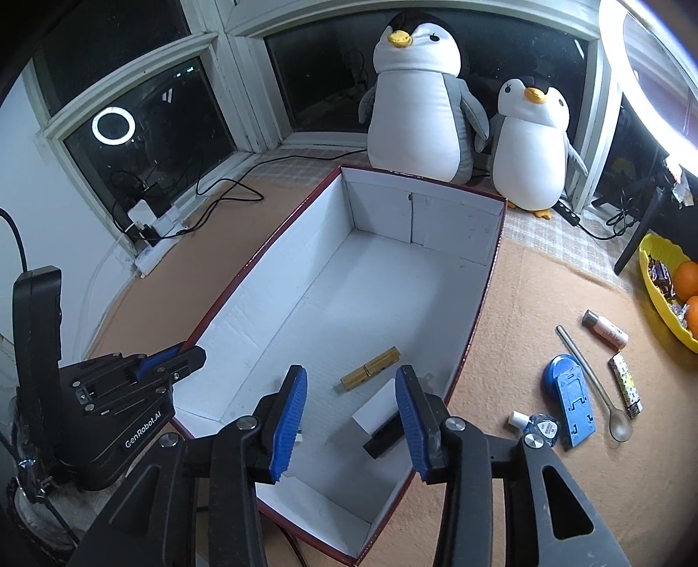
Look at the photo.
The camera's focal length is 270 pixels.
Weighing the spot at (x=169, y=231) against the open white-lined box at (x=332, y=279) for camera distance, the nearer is the open white-lined box at (x=332, y=279).
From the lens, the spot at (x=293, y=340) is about 11.1 inches away.
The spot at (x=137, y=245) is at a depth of 16.5 inches.
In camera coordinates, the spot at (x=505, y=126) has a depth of 10.5 inches.
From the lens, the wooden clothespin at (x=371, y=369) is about 9.5 inches away.
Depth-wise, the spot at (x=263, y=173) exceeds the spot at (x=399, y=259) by 8.1 inches.
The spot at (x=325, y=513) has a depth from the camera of 6.1 inches.
